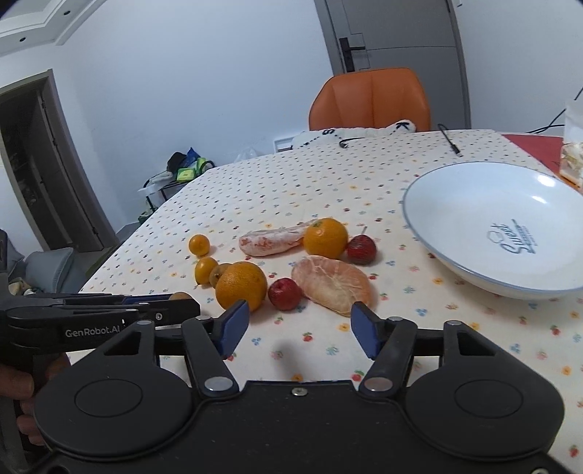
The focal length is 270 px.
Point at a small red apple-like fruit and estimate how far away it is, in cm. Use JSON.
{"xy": [284, 293], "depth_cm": 20.0}
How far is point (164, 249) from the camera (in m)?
0.347
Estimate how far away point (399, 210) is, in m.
0.288
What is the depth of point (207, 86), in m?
1.647
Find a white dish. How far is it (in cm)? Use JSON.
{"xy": [505, 226], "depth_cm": 20.8}
